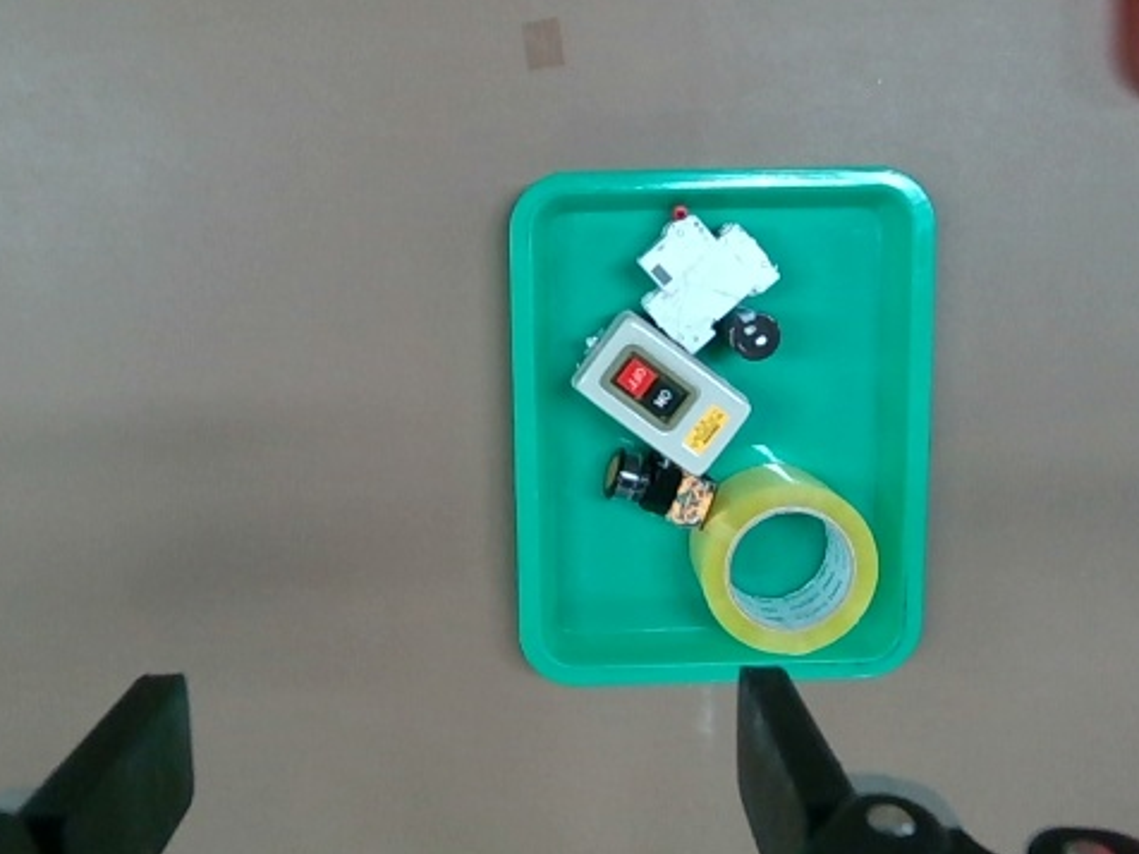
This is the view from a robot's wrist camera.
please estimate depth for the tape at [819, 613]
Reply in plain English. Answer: It's roughly 0.590 metres from the lens.
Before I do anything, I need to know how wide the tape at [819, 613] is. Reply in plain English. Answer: About 0.113 metres.
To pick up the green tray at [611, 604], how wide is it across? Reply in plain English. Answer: I'd put it at 0.263 metres.
